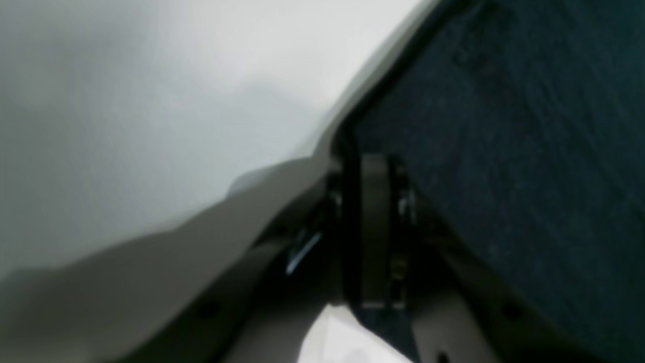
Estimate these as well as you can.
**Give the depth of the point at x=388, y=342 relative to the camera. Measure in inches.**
5 inches.

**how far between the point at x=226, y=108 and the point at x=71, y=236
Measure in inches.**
2 inches.

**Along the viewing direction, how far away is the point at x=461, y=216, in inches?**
6 inches.

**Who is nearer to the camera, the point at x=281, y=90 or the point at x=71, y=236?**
The point at x=71, y=236.

